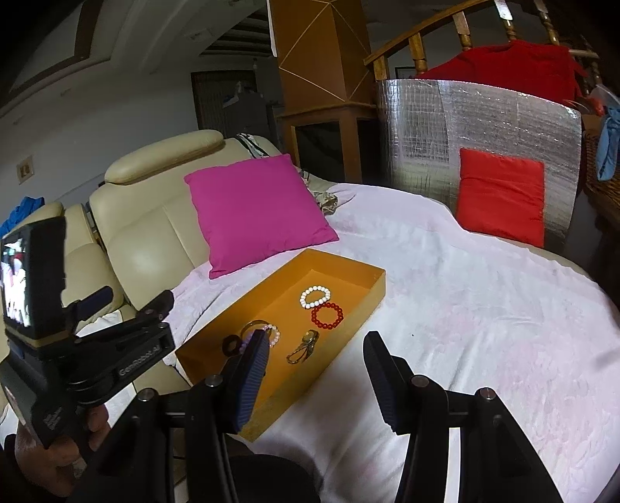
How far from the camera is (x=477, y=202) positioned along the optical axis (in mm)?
730

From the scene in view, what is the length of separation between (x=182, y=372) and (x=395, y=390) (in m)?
0.501

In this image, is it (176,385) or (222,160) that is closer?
(176,385)

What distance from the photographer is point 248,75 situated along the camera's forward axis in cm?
359.5

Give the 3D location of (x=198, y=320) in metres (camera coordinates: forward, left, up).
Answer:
(0.499, 0.266, -0.112)

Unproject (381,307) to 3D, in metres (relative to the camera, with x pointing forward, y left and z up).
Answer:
(0.437, -0.129, -0.067)

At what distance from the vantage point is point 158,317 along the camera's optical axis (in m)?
0.147

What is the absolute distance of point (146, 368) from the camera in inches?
4.44

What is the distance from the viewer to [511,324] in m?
0.325

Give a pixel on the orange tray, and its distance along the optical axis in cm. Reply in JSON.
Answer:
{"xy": [371, 272], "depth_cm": 44.9}

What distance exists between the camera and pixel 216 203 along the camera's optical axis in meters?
0.631

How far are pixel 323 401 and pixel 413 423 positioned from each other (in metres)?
0.273

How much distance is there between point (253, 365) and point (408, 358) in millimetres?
310

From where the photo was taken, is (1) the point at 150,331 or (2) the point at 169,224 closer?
(1) the point at 150,331

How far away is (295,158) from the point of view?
45.73 inches

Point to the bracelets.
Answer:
(316,296)

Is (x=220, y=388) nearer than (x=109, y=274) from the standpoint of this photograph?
Yes

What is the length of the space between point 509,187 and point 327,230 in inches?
30.00

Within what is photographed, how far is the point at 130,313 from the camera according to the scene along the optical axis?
60.9cm
